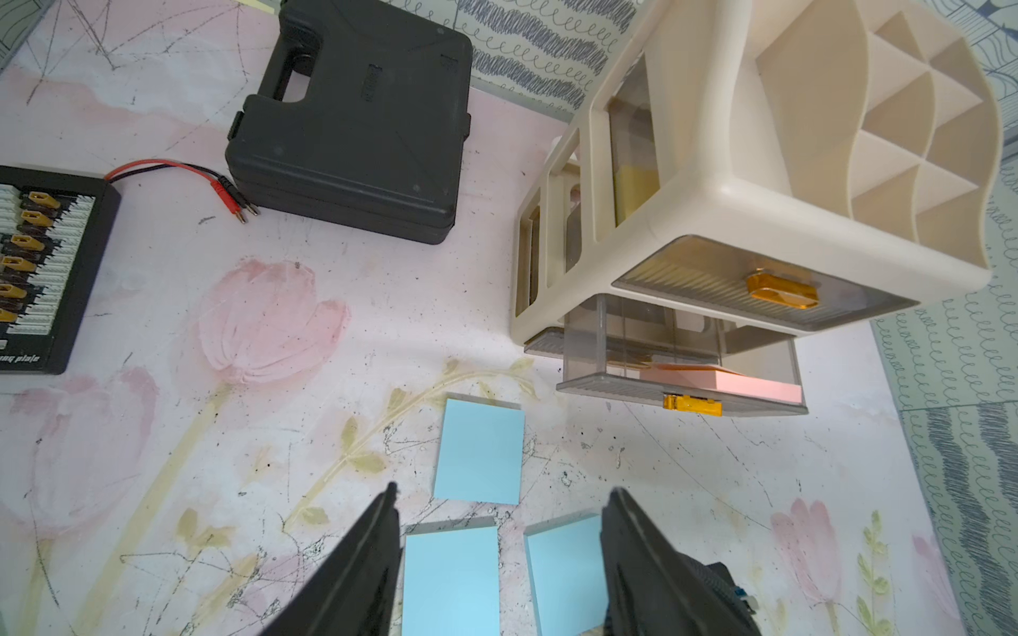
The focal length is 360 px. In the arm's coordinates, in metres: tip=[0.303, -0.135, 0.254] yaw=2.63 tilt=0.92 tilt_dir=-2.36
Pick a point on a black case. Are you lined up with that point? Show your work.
Black case: pixel (351, 155)
Spot straight below the gripper: (409, 484)
Gap right in the image ≈ -0.080 m
Gap up in the image ≈ 0.244 m
Image right, in the arm's axes = (cos(yaw), sin(yaw)) = (cos(2.63), sin(2.63)) = (-0.872, 0.490)
Image up, in the arm's axes = (-sin(yaw), cos(yaw)) = (-0.490, -0.872)
Move = gap right × image right + gap up × image up = -0.080 × (-0.872, 0.490) + 0.244 × (-0.490, -0.872) = (-0.050, -0.252) m
New position = tip + move = (0.303, -0.135) + (-0.050, -0.252) = (0.253, -0.387) m
Distance to move = √((-0.050)² + (-0.252)²) = 0.257 m
Lined up (within 0.02 m)? 0.257 ≥ 0.02, so no
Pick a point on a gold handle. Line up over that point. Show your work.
Gold handle: pixel (769, 288)
Spot straight below the gripper: (409, 484)
Gap right in the image ≈ 0.169 m
Gap up in the image ≈ 0.099 m
Image right, in the arm's axes = (cos(yaw), sin(yaw)) = (cos(2.63), sin(2.63)) = (-0.872, 0.490)
Image up, in the arm's axes = (-sin(yaw), cos(yaw)) = (-0.490, -0.872)
Move = gap right × image right + gap up × image up = 0.169 × (-0.872, 0.490) + 0.099 × (-0.490, -0.872) = (-0.196, -0.004) m
New position = tip + move = (0.303, -0.135) + (-0.196, -0.004) = (0.107, -0.139) m
Distance to move = √((-0.196)² + (-0.004)²) = 0.196 m
Lined up to begin with (within 0.02 m)? 0.196 ≥ 0.02, so no
